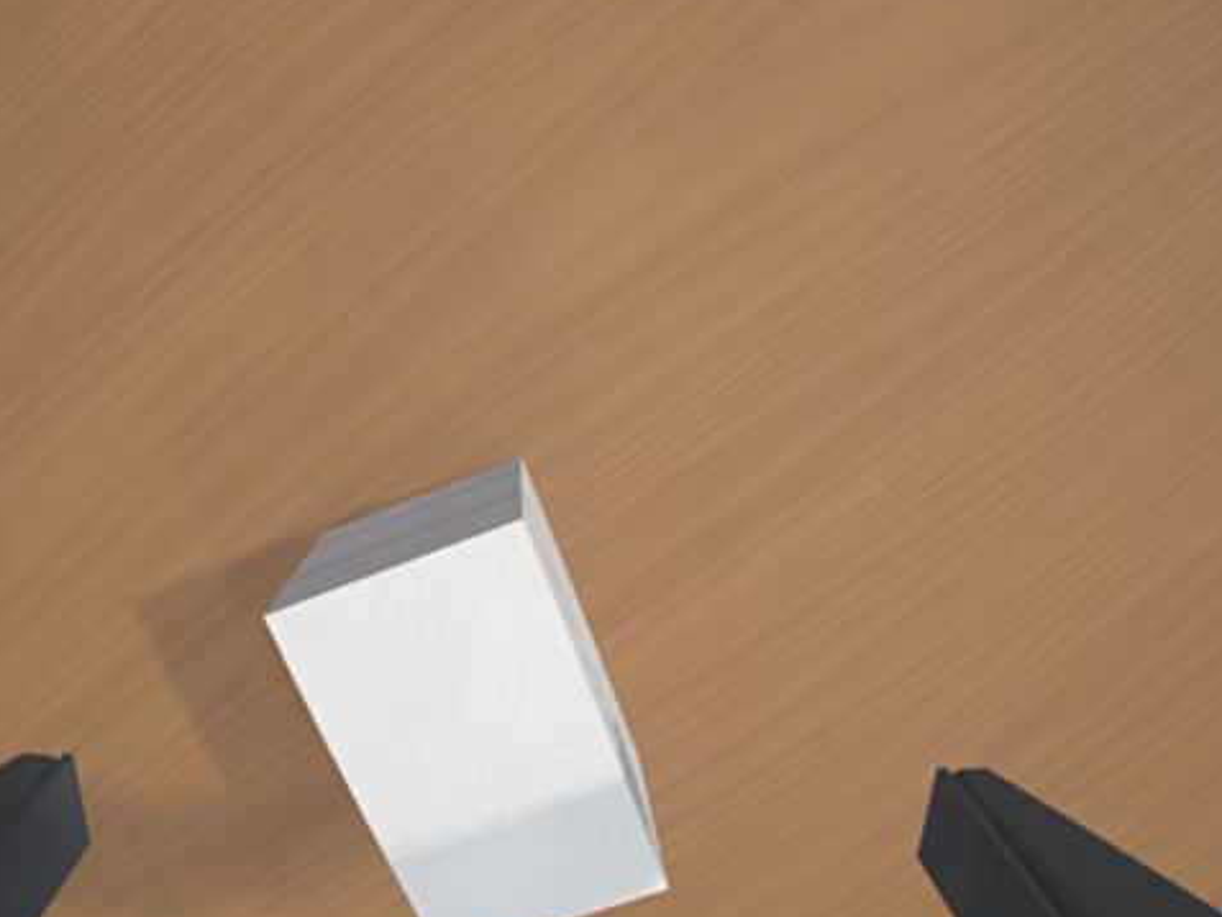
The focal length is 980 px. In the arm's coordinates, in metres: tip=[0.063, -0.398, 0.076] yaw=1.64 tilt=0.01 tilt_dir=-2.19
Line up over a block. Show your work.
Block: at (472, 710)
Where the gripper would land: (506, 726)
Error right in the image ≈ -0.004 m
Error up in the image ≈ 0.002 m
Image right, in the arm's axes = (cos(yaw), sin(yaw)) = (cos(1.64), sin(1.64)) = (-0.069, 0.998)
Image up, in the arm's axes = (-sin(yaw), cos(yaw)) = (-0.998, -0.069)
Move = error right × image right + error up × image up = -0.004 × (-0.069, 0.998) + 0.002 × (-0.998, -0.069) = (-0.002, -0.004) m
New position = tip + move = (0.063, -0.398) + (-0.002, -0.004) = (0.061, -0.402) m
Length of the move = √((-0.002)² + (-0.004)²) = 0.004 m
Lined up before moving (within 0.02 m)? 0.004 < 0.02, so yes
